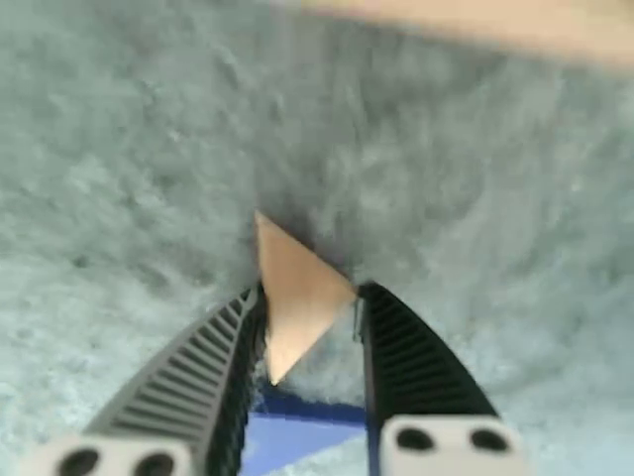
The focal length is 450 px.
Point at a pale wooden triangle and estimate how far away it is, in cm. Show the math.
Position in the image: (288, 263)
Edge pixels: (267, 297), (356, 290)
Span in pixels = sqrt((356 - 267)^2 + (297 - 290)^2) = 89 px
Physical span: about 2.4 cm
Distance = focal length * physical span / span in pixels = 450 * 2.4 / 89 = 12.1 cm
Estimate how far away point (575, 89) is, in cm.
10.1
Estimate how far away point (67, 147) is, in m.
0.104
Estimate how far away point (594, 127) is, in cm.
10.5
